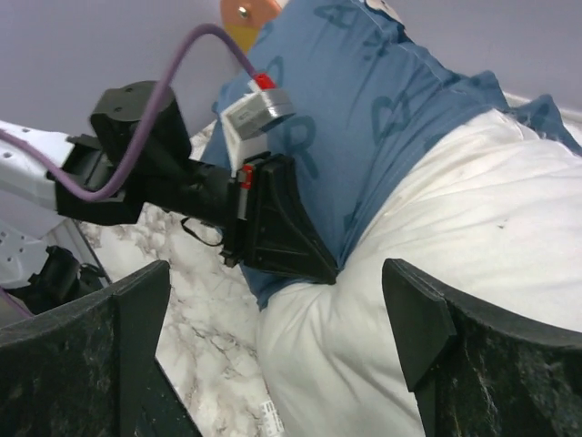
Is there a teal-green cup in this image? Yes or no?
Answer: No.
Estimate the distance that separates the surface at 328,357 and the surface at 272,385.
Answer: 9.2 cm.
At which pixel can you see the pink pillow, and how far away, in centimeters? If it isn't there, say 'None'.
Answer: None
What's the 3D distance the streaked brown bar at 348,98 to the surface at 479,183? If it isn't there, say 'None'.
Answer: None
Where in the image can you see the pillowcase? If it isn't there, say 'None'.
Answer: 364,101
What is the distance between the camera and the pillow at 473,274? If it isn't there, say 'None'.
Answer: 19.1 cm.
